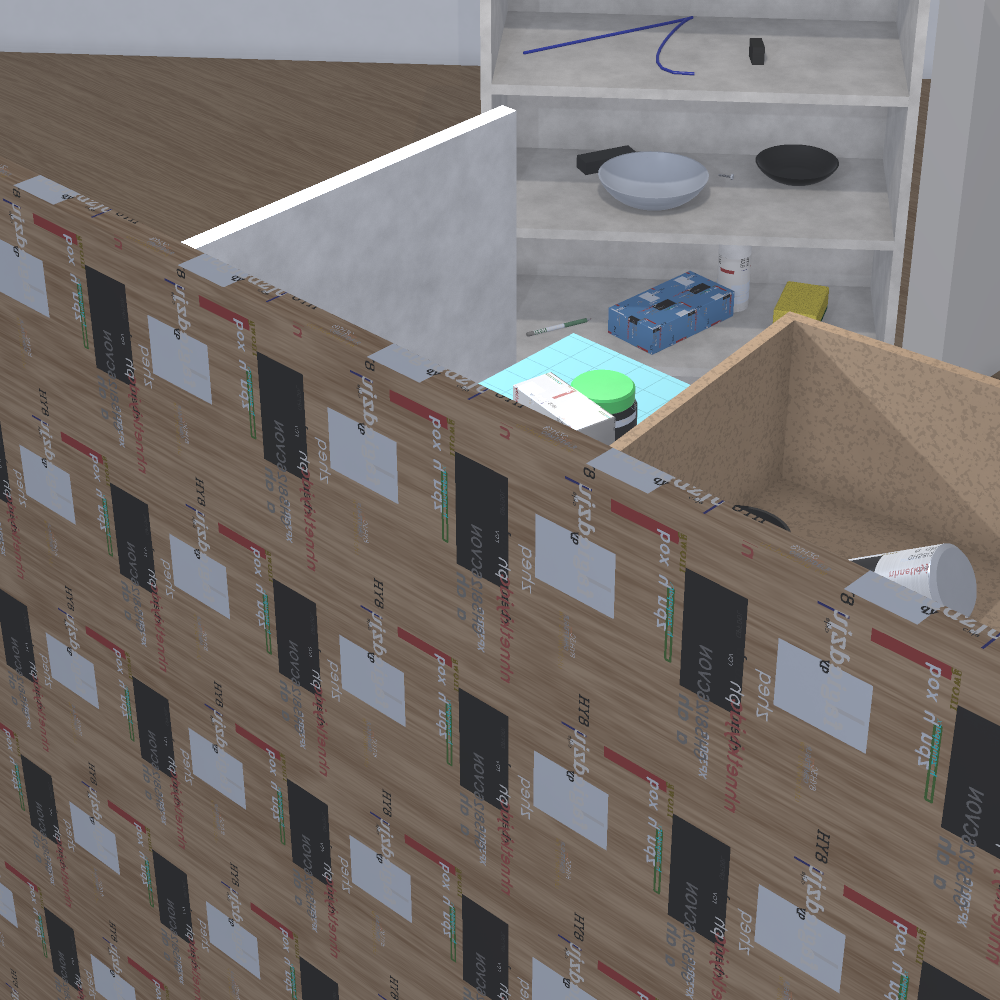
Query: Guess how far pixel (303, 935) is from the lens.
Result: 149 cm
Query: For this image, is pixel (943, 563) less than 300 cm away from the camera?
Result: yes
Query: Depth of pixel (312, 194) from the viewer?
Result: 213 cm
Query: Hey, which is nearer the camera, pixel (880, 458) or pixel (854, 980)?
Result: pixel (854, 980)
Query: Compare the depth of pixel (390, 557) and pixel (698, 181). Which is farther?
Result: pixel (698, 181)
